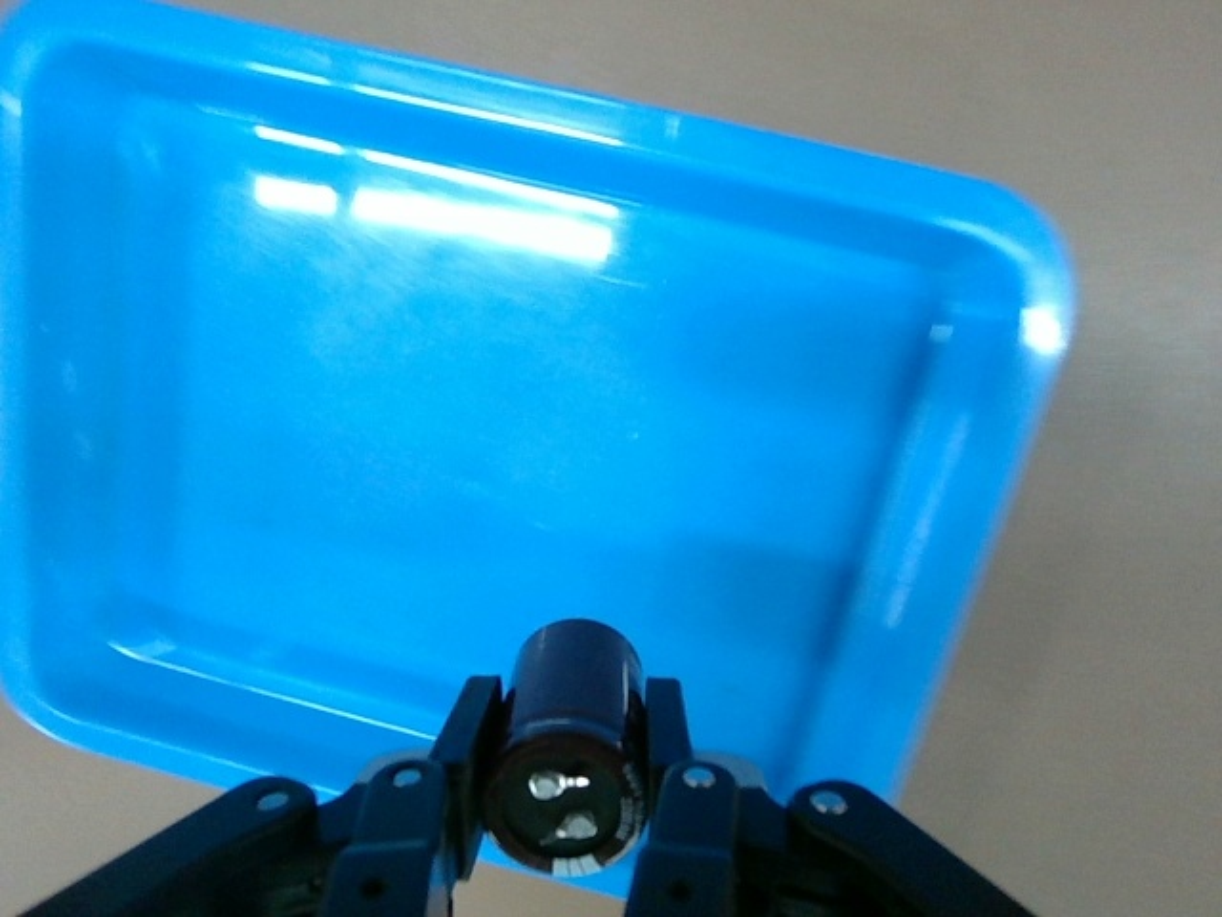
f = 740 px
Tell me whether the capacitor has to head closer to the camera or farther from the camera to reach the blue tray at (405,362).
farther
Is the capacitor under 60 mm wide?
yes
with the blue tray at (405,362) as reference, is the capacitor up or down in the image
down
